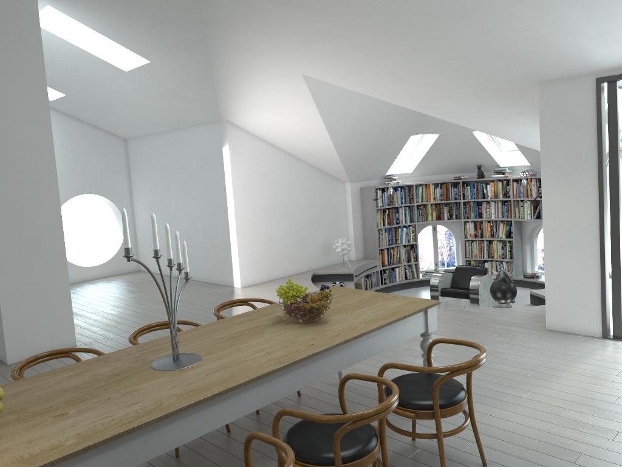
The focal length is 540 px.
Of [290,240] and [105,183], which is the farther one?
[105,183]

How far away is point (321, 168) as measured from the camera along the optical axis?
9576mm

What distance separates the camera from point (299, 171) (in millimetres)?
9331

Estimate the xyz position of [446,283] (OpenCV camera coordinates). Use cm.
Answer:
(221, 108, 876)

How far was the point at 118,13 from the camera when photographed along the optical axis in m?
5.74

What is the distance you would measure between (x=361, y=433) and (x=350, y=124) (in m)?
5.84

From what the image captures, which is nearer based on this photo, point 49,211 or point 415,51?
point 415,51

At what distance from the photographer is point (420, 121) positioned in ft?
29.7

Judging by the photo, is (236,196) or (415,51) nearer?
(415,51)

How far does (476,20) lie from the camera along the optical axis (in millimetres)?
4501

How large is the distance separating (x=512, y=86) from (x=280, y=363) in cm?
400

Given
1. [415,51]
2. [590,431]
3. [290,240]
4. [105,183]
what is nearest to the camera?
[590,431]

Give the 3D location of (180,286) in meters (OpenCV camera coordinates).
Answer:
(-2.17, 1.15, 8.92)

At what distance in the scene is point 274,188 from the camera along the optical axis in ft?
29.3

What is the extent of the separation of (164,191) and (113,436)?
8034 mm

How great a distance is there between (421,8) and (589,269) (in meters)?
2.87

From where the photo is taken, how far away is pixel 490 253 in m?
10.4

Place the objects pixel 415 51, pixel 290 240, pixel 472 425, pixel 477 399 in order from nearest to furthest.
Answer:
pixel 472 425, pixel 477 399, pixel 415 51, pixel 290 240

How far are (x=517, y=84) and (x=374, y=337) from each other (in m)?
3.35

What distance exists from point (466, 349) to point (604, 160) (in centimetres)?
213

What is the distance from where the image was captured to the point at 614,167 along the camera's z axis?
4.86 m

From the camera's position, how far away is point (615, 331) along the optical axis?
5017mm

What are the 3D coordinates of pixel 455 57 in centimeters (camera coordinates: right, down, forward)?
(138, -152, 512)
